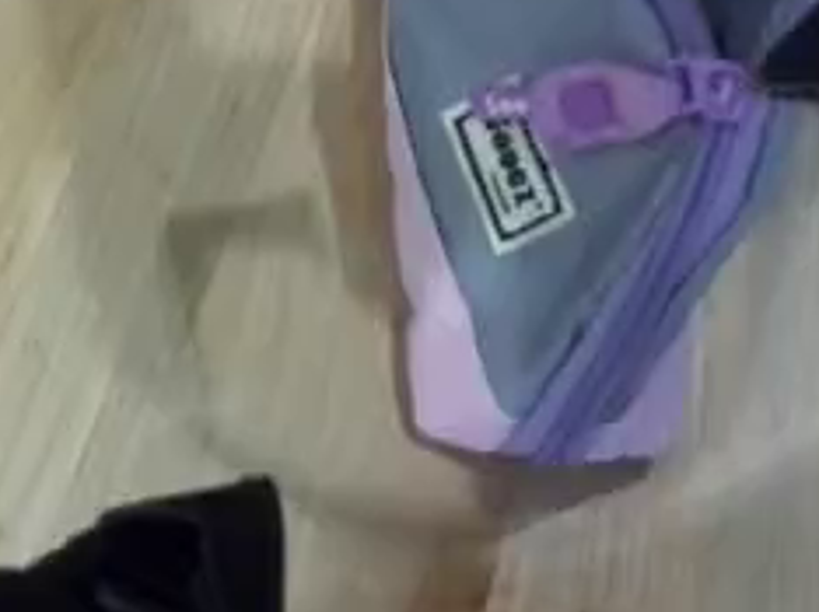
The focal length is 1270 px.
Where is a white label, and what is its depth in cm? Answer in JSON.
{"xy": [512, 180], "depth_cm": 29.8}
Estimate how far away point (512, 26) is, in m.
0.301
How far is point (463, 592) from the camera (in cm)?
31.1
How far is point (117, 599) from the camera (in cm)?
14.3
